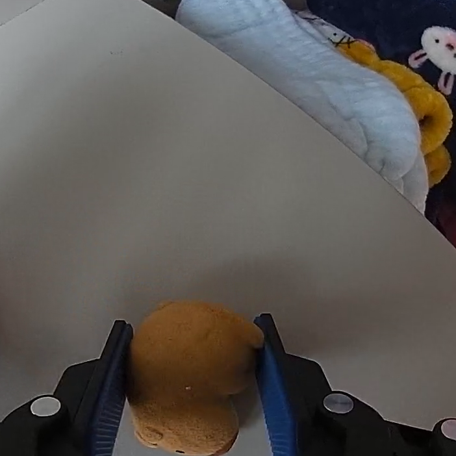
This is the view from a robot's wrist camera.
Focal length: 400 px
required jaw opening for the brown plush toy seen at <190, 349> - 3.0 cm
